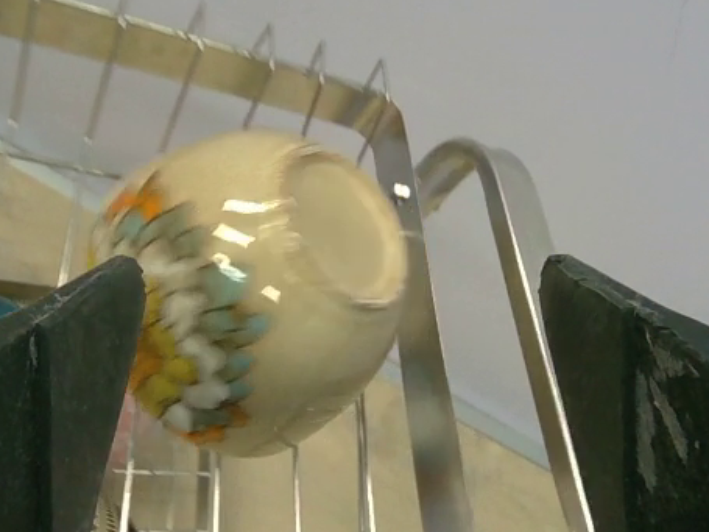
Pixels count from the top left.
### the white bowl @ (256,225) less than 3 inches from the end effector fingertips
Yep.

